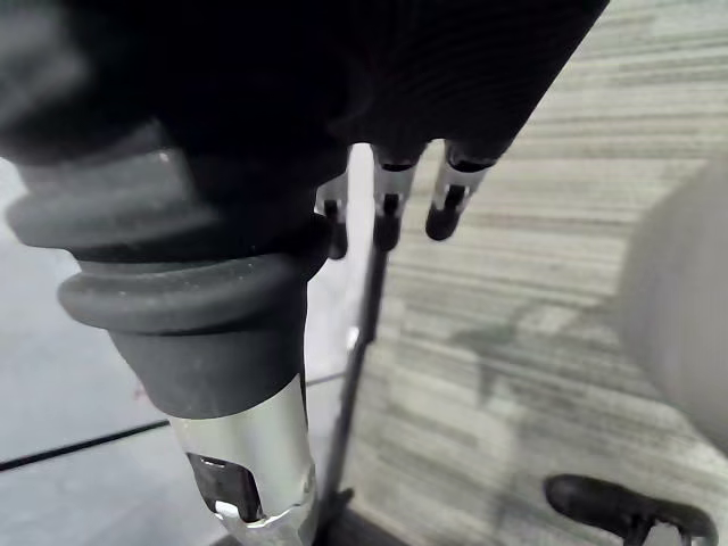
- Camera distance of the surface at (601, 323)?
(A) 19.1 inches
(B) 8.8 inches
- A
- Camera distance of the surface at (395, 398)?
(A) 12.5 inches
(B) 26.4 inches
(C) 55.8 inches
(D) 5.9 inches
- B
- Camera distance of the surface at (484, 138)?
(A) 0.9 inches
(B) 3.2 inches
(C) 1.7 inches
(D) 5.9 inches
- B
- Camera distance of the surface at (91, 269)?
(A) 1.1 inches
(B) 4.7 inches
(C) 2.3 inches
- C
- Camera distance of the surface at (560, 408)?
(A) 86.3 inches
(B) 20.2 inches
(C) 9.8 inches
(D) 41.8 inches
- B
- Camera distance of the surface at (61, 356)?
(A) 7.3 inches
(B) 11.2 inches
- B
